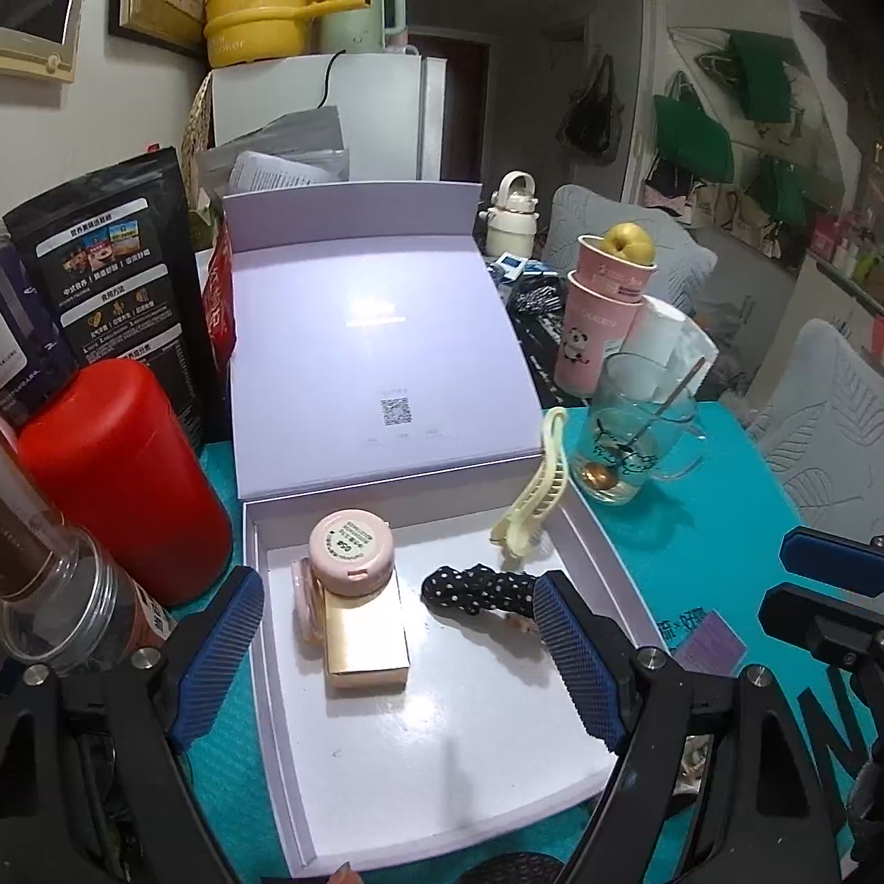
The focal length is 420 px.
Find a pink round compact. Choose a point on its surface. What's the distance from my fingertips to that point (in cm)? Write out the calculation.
Where the fingertips would meet: pixel (393, 568), depth ~ 13.1 cm
Pink round compact: pixel (351, 550), depth ~ 22.5 cm
Ahead = object depth - fingertip depth = 22.5 - 13.1 = 9.4 cm
Right of the fingertips ~ -2.3 cm
Down from the fingertips ~ 1.5 cm
Distance = sqrt(ahead**2 + right**2 + down**2) = sqrt(9.4**2 + (-2.3)**2 + 1.5**2) = 9.8 cm
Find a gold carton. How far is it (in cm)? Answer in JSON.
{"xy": [366, 636], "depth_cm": 21.2}
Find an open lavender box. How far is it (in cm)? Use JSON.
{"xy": [288, 686], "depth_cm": 22.1}
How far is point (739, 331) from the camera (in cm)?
149.6
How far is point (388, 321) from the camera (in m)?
0.306
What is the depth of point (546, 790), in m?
0.175
